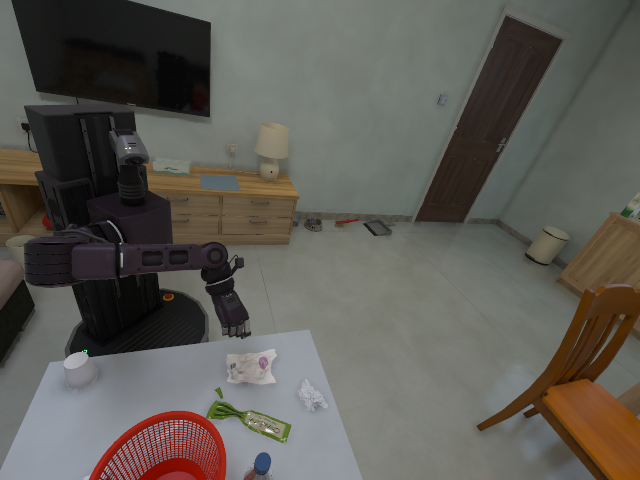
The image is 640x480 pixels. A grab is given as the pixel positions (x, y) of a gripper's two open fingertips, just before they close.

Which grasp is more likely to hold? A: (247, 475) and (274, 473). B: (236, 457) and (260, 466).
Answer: A

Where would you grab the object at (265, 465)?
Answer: [[248, 465], [273, 471]]

